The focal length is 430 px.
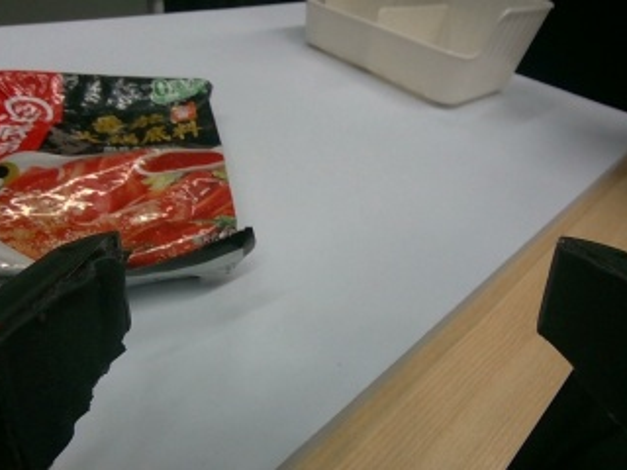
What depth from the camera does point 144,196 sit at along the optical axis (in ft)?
0.670

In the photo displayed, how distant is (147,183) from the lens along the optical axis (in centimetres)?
21.2

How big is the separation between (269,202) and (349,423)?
0.136 meters

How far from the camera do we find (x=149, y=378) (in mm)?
164

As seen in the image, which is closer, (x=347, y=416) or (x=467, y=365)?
(x=347, y=416)

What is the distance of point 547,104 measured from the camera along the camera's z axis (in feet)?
1.569

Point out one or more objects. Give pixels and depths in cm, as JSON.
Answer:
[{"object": "red-and-black hotpot seasoning packet", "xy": [75, 185], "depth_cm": 19.4}]

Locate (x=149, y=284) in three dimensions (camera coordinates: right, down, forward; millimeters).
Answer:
(-78, 24, 198)

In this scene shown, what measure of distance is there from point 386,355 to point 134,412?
0.106m

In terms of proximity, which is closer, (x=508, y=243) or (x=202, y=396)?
(x=202, y=396)

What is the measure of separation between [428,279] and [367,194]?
78 mm

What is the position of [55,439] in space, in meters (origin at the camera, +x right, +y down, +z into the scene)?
(-0.039, 0.031, 0.063)

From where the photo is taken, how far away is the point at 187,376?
6.56 inches

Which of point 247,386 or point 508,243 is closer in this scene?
point 247,386

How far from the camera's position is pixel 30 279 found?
66 mm

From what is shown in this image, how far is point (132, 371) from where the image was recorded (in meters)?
0.164

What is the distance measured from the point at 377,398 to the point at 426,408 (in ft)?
0.078

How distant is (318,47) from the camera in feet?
1.645
